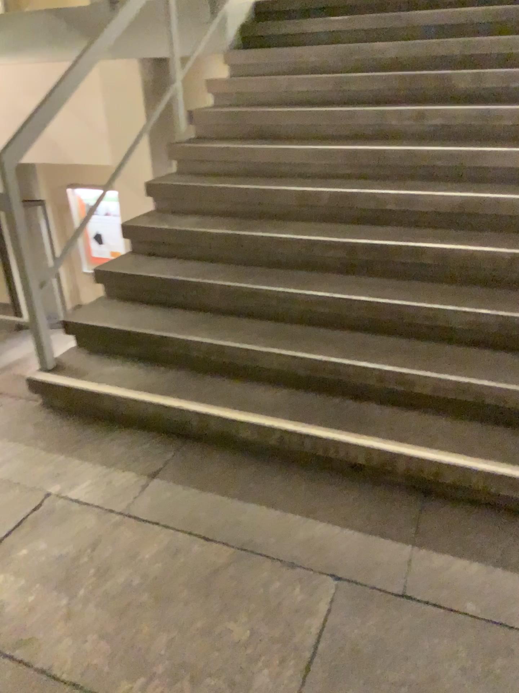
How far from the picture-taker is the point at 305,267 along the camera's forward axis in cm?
274

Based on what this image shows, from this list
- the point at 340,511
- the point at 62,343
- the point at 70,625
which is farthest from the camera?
the point at 62,343

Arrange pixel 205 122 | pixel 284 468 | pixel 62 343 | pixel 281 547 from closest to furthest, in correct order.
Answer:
pixel 281 547
pixel 284 468
pixel 62 343
pixel 205 122

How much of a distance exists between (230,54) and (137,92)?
95 cm

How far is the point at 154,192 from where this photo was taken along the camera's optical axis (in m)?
3.23

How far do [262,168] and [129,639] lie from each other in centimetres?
248

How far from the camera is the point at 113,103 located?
14.6 ft

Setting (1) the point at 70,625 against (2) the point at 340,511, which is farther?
(2) the point at 340,511

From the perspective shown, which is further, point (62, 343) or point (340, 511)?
point (62, 343)

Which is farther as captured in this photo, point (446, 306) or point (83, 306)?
point (83, 306)

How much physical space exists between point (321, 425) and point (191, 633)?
0.87m

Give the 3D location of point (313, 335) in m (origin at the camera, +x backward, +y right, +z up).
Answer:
(-2.46, 0.24, 0.01)

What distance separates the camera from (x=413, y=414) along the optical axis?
2172mm

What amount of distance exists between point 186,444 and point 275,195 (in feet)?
4.68

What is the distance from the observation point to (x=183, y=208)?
3172 mm

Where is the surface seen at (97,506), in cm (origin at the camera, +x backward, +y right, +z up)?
(-201, -57, -59)

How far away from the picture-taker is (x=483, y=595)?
162cm

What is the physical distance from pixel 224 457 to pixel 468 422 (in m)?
0.93

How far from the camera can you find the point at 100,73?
4.36 m

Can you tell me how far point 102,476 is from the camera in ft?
7.09

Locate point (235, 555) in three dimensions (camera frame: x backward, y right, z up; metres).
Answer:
(-1.79, -0.07, -0.68)

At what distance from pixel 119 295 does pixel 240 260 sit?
65 centimetres

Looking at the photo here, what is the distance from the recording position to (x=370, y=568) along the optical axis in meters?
1.72
